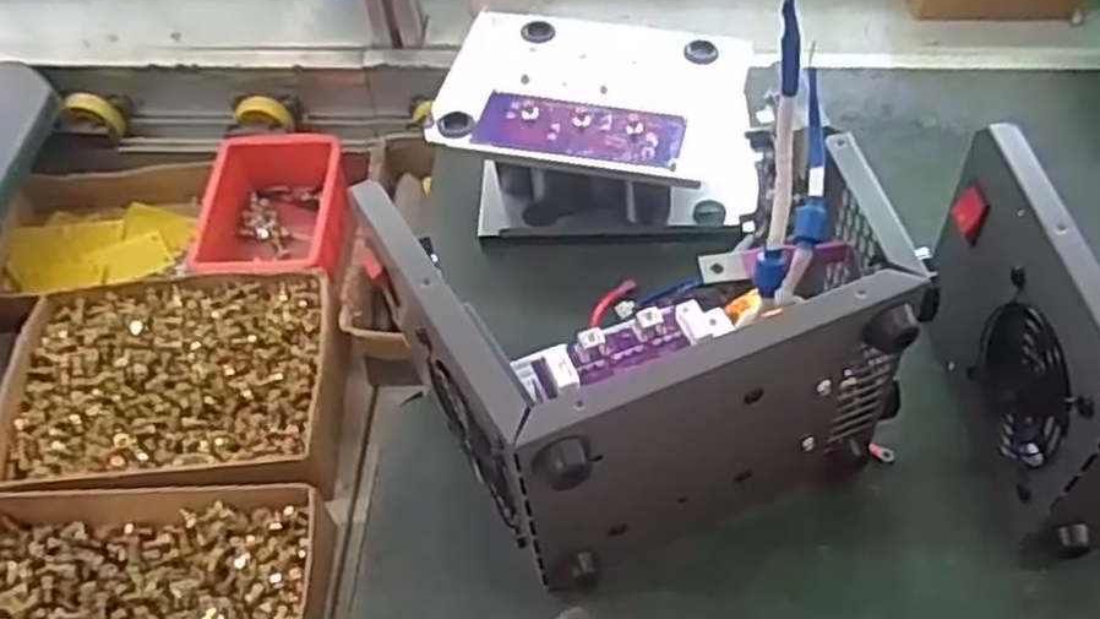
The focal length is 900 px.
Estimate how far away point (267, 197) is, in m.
0.702
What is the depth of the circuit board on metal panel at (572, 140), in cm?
64.2
